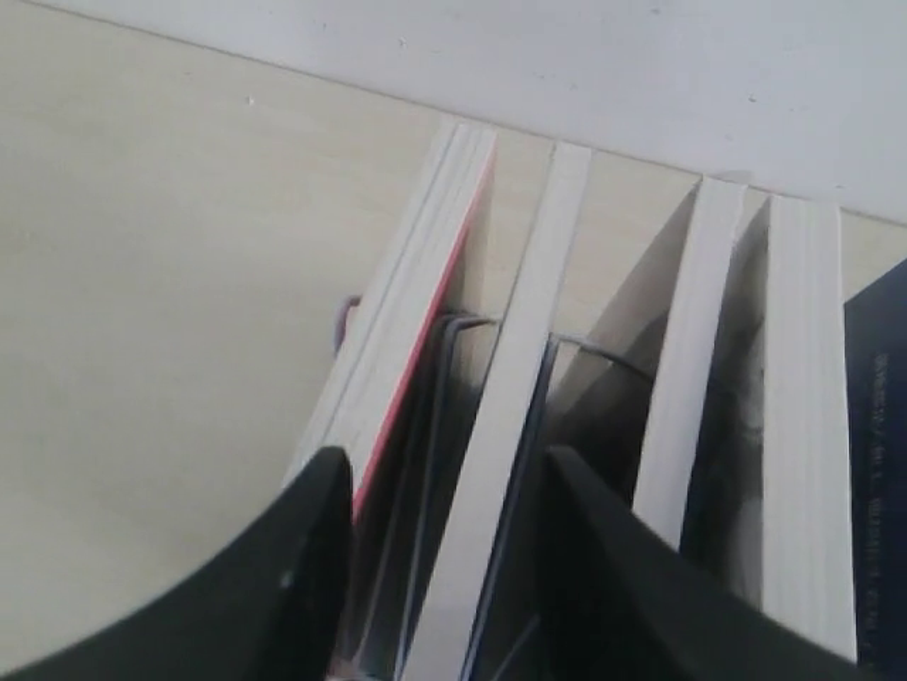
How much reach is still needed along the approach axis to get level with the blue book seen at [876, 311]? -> Approximately 85 millimetres.
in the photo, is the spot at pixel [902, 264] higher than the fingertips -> Yes.
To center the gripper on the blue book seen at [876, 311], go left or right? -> Should be right.
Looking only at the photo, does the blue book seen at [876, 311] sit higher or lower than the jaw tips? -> In the photo, the blue book seen at [876, 311] appears higher than the jaw tips.
